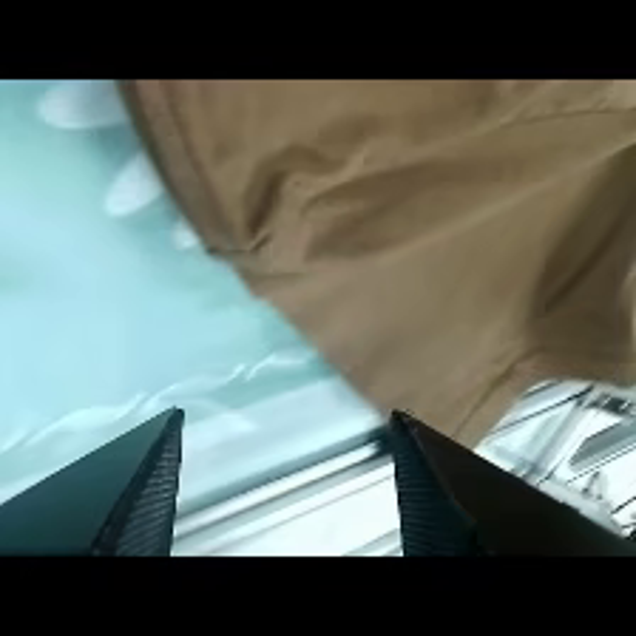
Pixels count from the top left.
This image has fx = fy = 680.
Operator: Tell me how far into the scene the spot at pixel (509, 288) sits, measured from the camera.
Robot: 0.322 meters
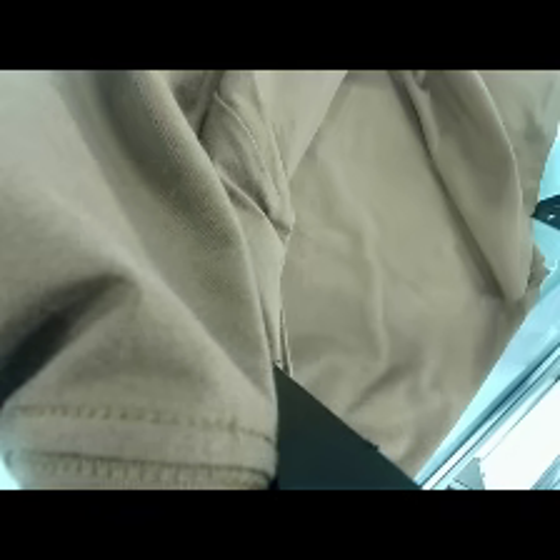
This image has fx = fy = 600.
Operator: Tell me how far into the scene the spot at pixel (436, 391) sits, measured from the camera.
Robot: 0.446 meters
